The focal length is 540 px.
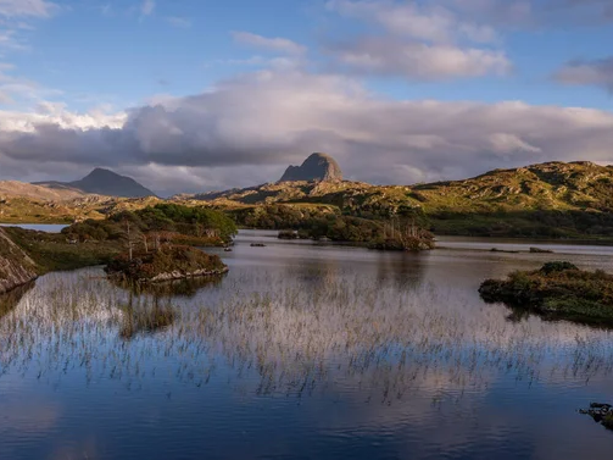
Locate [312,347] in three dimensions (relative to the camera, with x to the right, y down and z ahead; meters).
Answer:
(0.37, 7.05, 32.53)

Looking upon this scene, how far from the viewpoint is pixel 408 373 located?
27.8 m

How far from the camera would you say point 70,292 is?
49.7 meters

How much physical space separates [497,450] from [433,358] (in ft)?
40.2

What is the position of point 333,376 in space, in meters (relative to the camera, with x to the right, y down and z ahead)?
(1.35, 7.33, 27.02)

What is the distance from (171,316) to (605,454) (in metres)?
29.8

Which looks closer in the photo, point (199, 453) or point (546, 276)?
point (199, 453)

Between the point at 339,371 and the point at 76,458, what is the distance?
44.8 ft

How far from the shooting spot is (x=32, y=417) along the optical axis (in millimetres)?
20776

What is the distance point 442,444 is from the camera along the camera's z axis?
62.9 ft

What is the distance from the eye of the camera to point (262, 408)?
73.6 feet

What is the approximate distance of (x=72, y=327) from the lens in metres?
36.0

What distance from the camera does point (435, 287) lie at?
210 feet

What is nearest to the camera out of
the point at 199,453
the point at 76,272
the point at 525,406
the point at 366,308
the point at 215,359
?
the point at 199,453

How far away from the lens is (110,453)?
59.3 feet

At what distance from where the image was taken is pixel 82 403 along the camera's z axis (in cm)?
2256

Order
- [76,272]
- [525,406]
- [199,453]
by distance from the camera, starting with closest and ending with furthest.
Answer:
1. [199,453]
2. [525,406]
3. [76,272]

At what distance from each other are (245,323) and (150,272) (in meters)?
27.6

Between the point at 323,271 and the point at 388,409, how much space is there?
55.9 metres

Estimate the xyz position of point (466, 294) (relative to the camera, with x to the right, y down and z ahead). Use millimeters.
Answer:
(17474, 7080, 58728)

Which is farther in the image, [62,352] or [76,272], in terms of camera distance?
[76,272]

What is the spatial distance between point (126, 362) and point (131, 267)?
37.7 metres
